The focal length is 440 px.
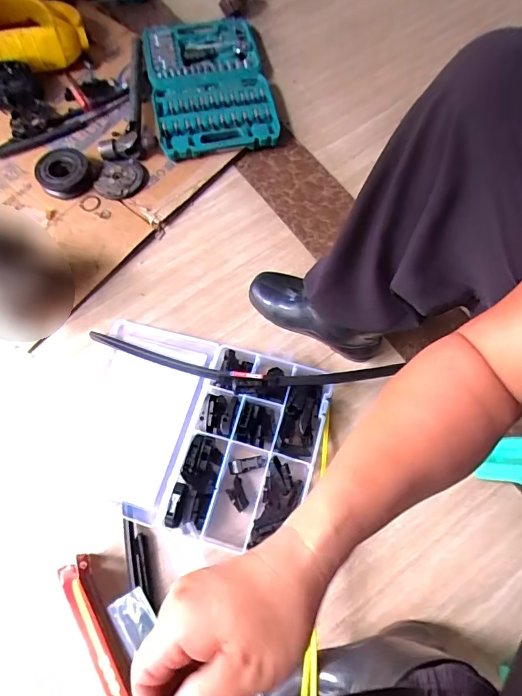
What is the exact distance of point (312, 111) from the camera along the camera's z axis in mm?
1013

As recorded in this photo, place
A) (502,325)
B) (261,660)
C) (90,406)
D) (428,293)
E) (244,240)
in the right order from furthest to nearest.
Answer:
(244,240) > (90,406) > (428,293) > (502,325) > (261,660)

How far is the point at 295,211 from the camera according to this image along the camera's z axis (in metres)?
0.88

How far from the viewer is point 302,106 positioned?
3.289 ft

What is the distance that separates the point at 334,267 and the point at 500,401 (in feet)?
0.80

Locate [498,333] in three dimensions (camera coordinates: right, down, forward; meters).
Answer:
(0.173, -0.010, 0.317)

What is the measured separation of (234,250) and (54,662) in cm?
72.3

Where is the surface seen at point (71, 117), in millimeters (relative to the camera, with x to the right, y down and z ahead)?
(-402, -490, 925)

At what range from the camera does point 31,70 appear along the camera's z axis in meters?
0.92

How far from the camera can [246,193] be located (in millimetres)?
887

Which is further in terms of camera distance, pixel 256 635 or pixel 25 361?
pixel 25 361

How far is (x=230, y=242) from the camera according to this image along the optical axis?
85.2 centimetres

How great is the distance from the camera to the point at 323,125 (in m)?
0.99

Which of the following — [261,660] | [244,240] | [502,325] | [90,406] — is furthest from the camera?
[244,240]

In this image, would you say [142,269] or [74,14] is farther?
[74,14]

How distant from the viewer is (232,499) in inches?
26.80

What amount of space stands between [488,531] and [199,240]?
70.5cm

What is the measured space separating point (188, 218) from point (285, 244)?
196 millimetres

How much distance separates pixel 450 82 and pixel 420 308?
0.20m

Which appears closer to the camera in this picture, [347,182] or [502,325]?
[502,325]

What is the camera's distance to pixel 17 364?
779 mm

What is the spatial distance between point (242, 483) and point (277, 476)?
2.36 inches

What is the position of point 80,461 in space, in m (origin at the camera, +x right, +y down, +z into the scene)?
(-0.303, 0.191, 0.732)
